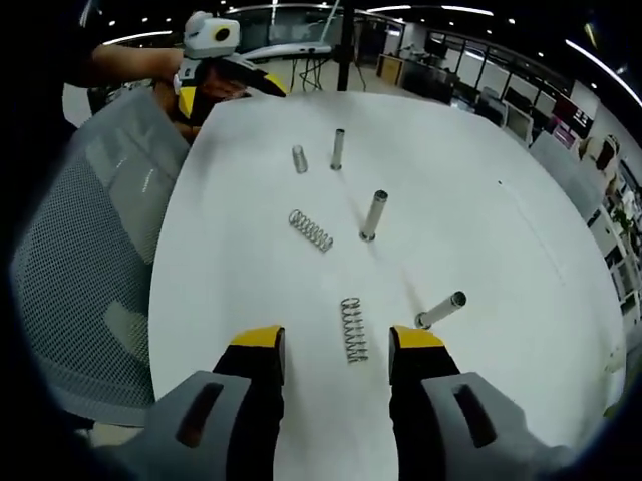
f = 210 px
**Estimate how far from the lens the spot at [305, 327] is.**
roughly 0.154 metres

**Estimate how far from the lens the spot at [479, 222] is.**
roughly 0.247 metres

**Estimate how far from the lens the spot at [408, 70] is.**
roughly 3.434 metres

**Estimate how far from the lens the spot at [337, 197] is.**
roughly 0.246 metres

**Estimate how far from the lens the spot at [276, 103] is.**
roughly 0.456 metres

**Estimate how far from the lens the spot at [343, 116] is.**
roughly 0.415 metres

